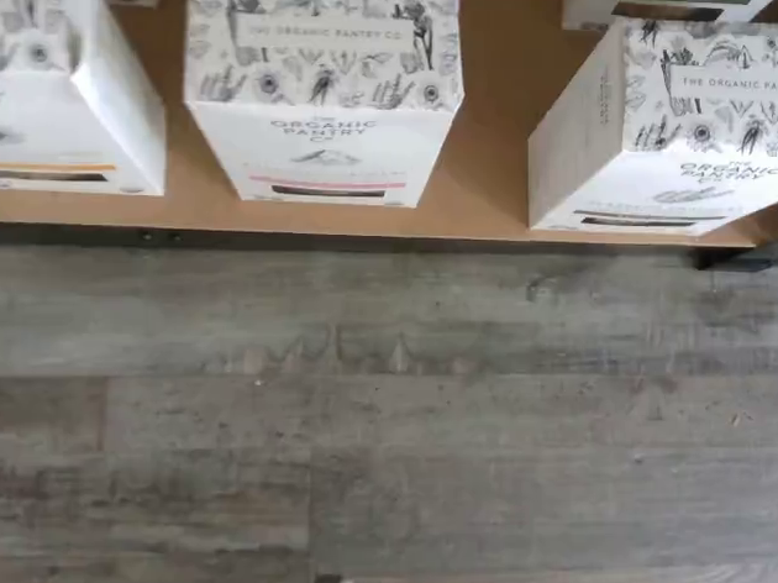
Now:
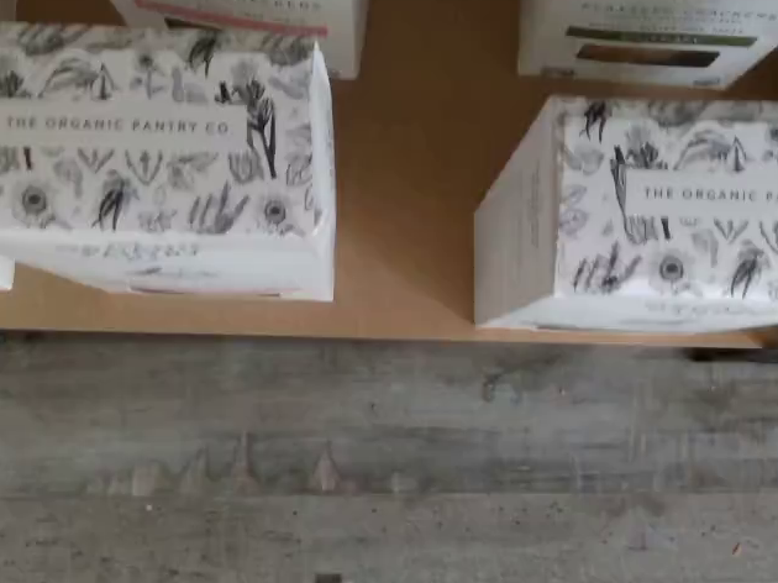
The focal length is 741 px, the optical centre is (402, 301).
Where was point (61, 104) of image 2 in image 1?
[286, 18]
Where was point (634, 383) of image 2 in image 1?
[650, 287]
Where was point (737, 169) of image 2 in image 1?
[745, 67]
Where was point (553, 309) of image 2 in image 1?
[612, 178]
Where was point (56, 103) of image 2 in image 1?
[283, 17]
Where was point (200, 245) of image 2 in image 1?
[373, 121]
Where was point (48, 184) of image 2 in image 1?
[278, 73]
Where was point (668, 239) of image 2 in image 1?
[700, 113]
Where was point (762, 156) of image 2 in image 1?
[762, 58]
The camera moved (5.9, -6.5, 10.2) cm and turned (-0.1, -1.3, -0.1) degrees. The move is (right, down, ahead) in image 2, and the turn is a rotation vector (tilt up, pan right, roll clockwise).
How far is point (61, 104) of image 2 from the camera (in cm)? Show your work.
Same point in image 1: (286, 18)
Lens distortion: small
With the camera's turn undone = (286, 18) rotated by (0.1, 1.3, 0.1) degrees = (304, 17)
Parallax in x = 304 - 61 = 243 px
Pixels from centre = 304 - 402 = -98 px
Depth = (focal length × move right - pixels from centre × move ahead) / parallax = (741 × 5.9 - (-98) × 10.2) / 243 = (4371.9 - (-999.6)) / 243 = 5371.5 / 243 = 22.1 cm
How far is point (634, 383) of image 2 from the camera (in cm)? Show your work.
Same point in image 1: (650, 287)
Lens distortion: small
With the camera's turn undone = (650, 287) rotated by (0.1, 1.3, 0.1) degrees = (669, 286)
Parallax in y = 286 - 383 = -97 px
Pixels from centre = 286 - 301 = -15 px
Depth = (focal length × move down - pixels from centre × move ahead) / parallax = (741 × (-6.5) - (-15) × 10.2) / (-97) = (-4816.5 - (-153)) / (-97) = -4663.5 / (-97) = 48.1 cm
